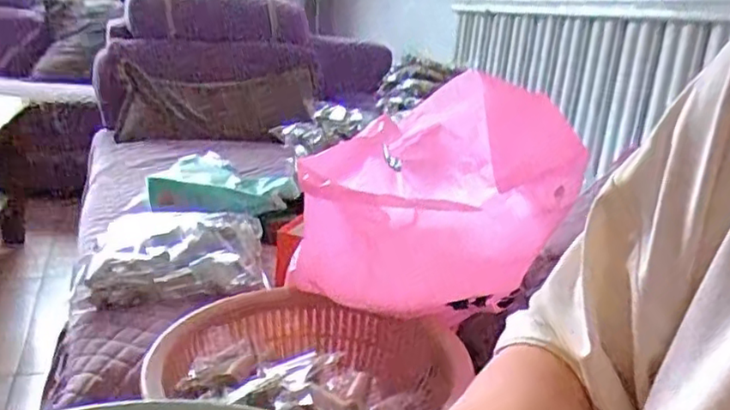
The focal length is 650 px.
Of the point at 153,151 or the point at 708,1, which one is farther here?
the point at 153,151

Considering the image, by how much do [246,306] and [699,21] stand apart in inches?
38.25

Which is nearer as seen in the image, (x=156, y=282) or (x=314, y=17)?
(x=156, y=282)

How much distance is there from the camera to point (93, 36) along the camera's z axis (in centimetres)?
234.3

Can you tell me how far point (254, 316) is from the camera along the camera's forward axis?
0.670 meters

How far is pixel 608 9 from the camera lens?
52.59 inches

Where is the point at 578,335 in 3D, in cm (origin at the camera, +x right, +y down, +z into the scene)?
(10.1, 6.2, 30.8)

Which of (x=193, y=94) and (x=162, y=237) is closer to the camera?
(x=162, y=237)

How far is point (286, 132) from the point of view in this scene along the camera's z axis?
4.848ft

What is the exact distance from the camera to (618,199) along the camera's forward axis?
0.967 feet

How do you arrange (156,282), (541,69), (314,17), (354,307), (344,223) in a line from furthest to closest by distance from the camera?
(314,17) → (541,69) → (156,282) → (354,307) → (344,223)

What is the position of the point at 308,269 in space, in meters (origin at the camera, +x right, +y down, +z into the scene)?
(-0.058, 0.067, 0.667)

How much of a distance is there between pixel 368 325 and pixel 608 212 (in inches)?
16.58

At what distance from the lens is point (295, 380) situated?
1.730ft

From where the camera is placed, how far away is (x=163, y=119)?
2137mm

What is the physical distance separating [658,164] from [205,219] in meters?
0.839

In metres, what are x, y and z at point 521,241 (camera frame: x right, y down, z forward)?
(0.148, 0.035, 0.617)

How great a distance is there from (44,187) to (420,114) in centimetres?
198.7

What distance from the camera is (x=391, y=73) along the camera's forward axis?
6.050 feet

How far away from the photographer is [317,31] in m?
2.382

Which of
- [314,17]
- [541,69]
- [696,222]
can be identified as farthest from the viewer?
[314,17]

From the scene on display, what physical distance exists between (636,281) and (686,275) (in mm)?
21

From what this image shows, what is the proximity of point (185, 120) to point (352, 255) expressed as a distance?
171.2 cm
